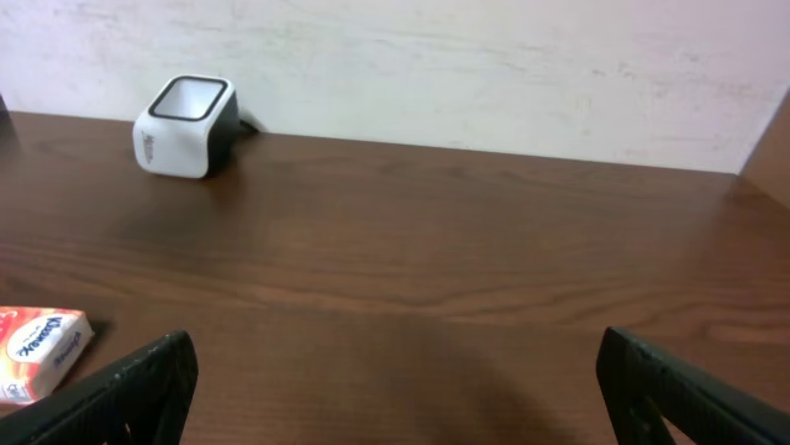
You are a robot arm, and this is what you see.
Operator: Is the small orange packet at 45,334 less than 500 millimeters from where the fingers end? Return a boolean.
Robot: True
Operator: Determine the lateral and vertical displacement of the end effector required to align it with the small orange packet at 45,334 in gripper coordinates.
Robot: 209 millimeters left, 90 millimeters down
